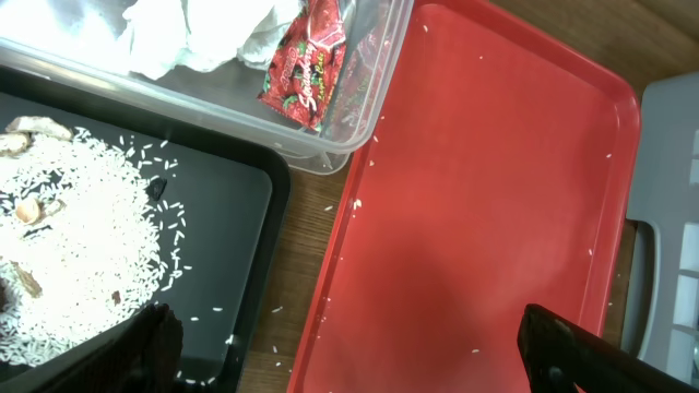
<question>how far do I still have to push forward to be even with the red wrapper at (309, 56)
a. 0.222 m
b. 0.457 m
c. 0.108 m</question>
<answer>a</answer>
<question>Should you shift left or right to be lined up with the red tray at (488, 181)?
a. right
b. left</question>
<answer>a</answer>
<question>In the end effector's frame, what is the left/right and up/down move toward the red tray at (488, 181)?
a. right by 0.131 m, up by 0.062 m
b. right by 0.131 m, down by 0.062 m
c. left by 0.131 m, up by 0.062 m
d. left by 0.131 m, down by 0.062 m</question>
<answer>b</answer>
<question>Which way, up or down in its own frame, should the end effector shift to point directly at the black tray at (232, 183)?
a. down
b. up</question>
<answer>a</answer>
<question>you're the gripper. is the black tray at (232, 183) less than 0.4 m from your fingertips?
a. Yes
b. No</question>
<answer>a</answer>
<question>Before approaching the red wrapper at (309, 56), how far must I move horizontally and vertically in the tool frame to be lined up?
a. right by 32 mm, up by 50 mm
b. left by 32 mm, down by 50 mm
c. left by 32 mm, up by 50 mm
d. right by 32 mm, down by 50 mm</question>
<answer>c</answer>
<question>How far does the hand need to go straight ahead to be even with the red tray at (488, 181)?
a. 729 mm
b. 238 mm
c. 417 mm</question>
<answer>b</answer>
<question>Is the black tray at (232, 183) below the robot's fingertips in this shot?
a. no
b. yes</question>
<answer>a</answer>
